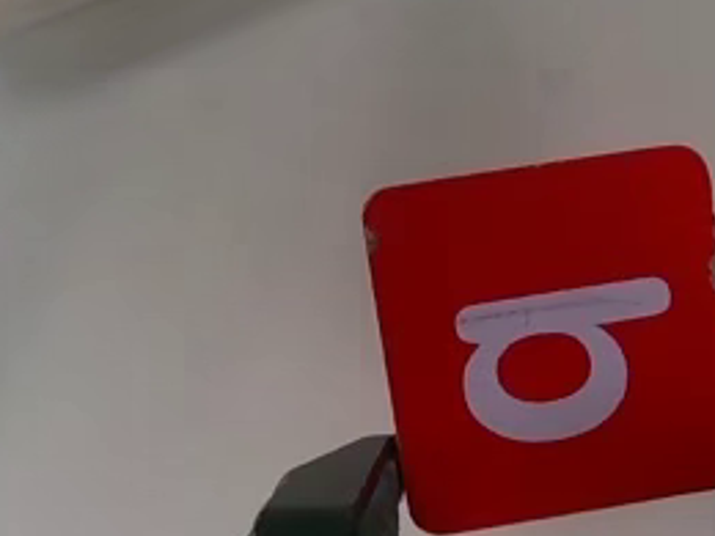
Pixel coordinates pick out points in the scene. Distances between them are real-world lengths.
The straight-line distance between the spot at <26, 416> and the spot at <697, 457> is 3.4 in.
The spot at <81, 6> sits 5.2 in from the camera.
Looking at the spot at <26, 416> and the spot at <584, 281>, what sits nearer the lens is the spot at <584, 281>.
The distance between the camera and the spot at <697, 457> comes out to 3.6 in.
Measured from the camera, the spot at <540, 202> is 3.8 in away.
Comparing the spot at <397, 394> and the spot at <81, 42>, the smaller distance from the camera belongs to the spot at <397, 394>.
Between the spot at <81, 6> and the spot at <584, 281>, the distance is 2.8 in.
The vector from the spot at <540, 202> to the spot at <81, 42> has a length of 2.6 in.
